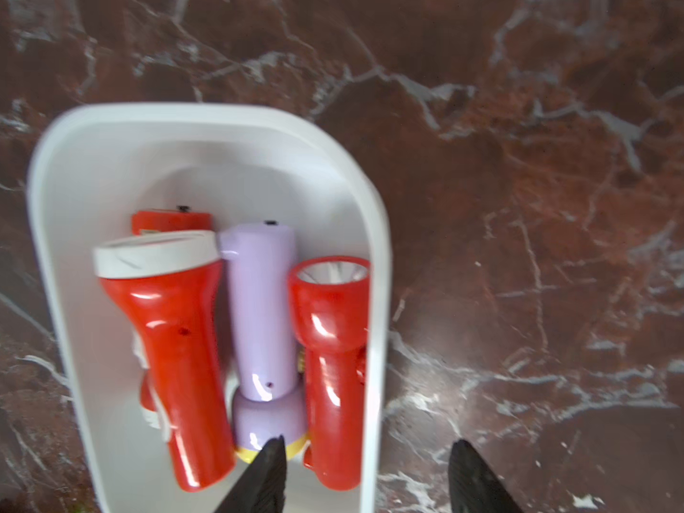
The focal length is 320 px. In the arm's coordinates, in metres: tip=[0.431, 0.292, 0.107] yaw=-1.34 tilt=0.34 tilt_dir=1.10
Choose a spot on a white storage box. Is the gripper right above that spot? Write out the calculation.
White storage box: pixel (248, 164)
Spot straight below the gripper: (386, 393)
Error right in the image ≈ -0.092 m
Error up in the image ≈ 0.080 m
Image right, in the arm's axes = (cos(yaw), sin(yaw)) = (cos(-1.34), sin(-1.34)) = (0.229, -0.973)
Image up, in the arm's axes = (-sin(yaw), cos(yaw)) = (0.973, 0.229)
Move = error right * image right + error up * image up = -0.092 * (0.229, -0.973) + 0.080 * (0.973, 0.229) = (0.057, 0.108) m
Goal = tip + move = (0.431, 0.292) + (0.057, 0.108) = (0.488, 0.400) m
Distance to move = sqrt(0.057^2 + 0.108^2) = 0.122 m
Lined up (within 0.02 m)? 0.122 >= 0.02, so no
